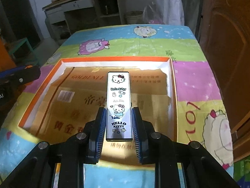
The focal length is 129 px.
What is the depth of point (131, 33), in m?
0.464
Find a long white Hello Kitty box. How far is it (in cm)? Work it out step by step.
Location: (118, 104)
Edges: (106, 106), (131, 106)
Size in the image = 131 - 106 = 25 px
True size ~ 2.5 cm
Depth = focal length * true size / size in the image = 129 * 2.5 / 25 = 12.9 cm
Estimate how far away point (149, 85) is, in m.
0.264
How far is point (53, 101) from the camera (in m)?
0.267
